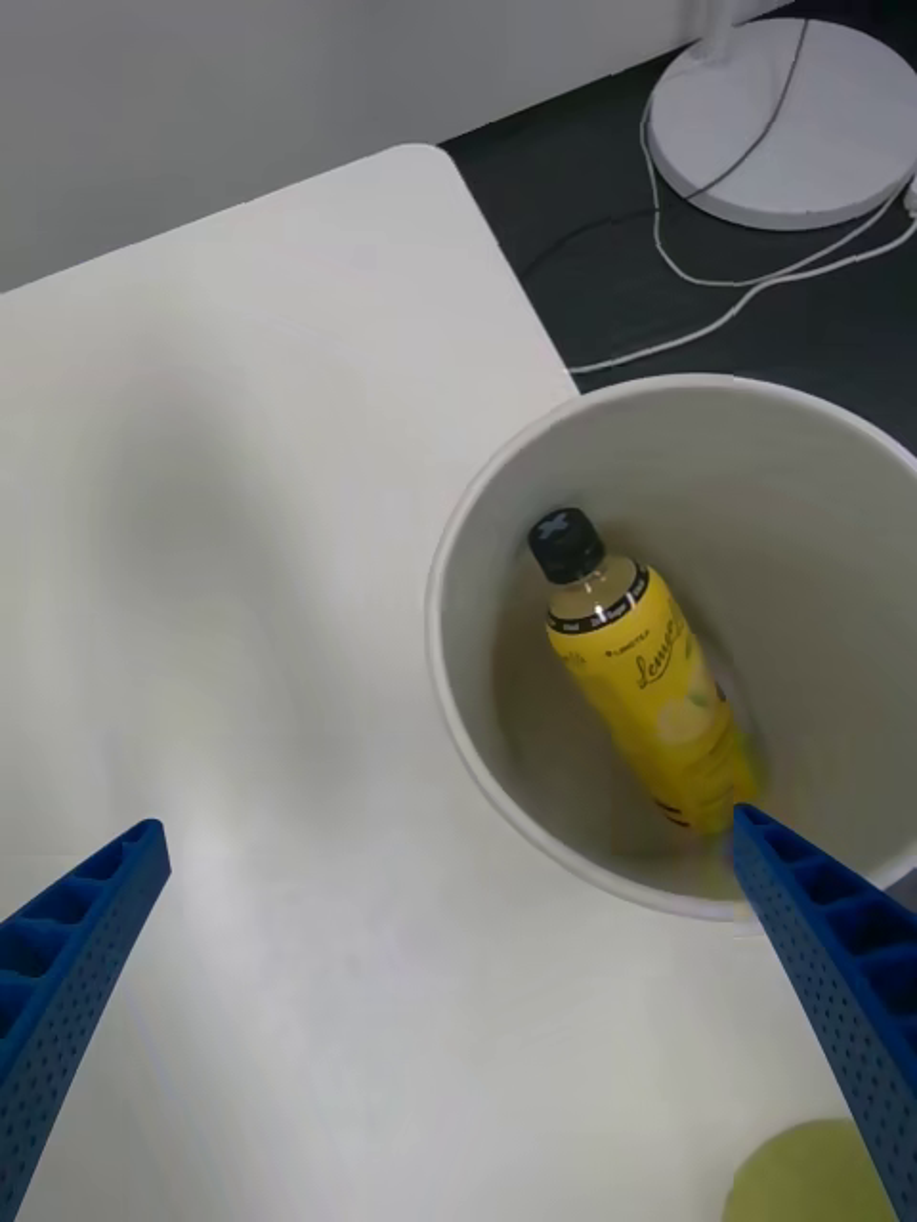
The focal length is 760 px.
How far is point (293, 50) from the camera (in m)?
1.380
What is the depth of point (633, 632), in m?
0.349
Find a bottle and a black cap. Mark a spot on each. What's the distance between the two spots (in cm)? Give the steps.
Bottle: pixel (619, 634), depth ≈ 34.9 cm
Black cap: pixel (564, 545), depth ≈ 34.6 cm
Difference across the image ≈ 4.9 cm
Depth difference = 34.9 - 34.6 = 0.3 cm
Total distance = sqrt(difference across the image^2 + depth difference^2) = sqrt(4.9^2 + 0.3^2) = 4.9 cm
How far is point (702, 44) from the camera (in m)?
1.655
